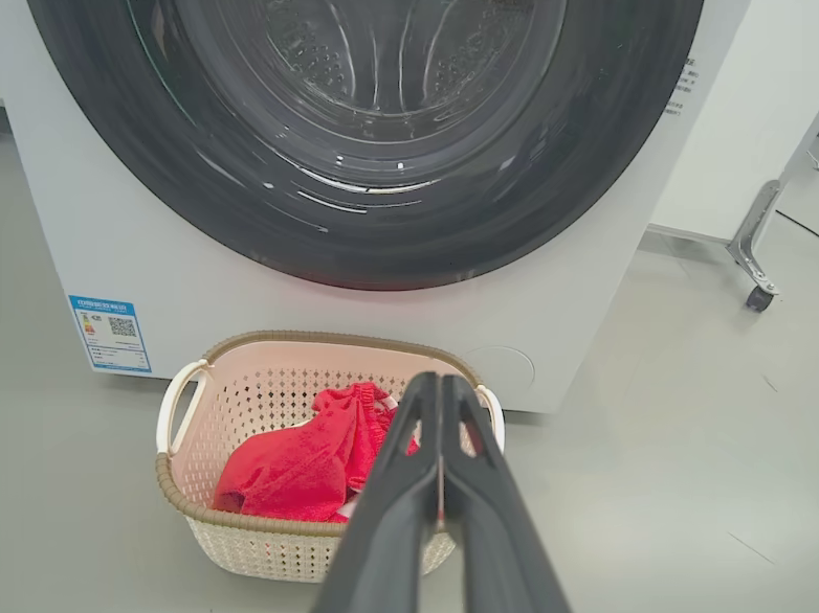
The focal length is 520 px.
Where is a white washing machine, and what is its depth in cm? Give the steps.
Location: (335, 118)
Opposite edges: (26, 174), (668, 174)
Span in pixels = 668 − 26 = 642 px
Actual span ≈ 56.7 cm
Distance from the camera = focal length × actual span / span in pixels = 520 × 56.7 / 642 = 45.9 cm
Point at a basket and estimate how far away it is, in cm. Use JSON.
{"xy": [265, 372], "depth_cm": 54.0}
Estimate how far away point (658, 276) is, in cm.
110.8
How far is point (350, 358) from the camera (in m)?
0.553
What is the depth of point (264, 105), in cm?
43.9
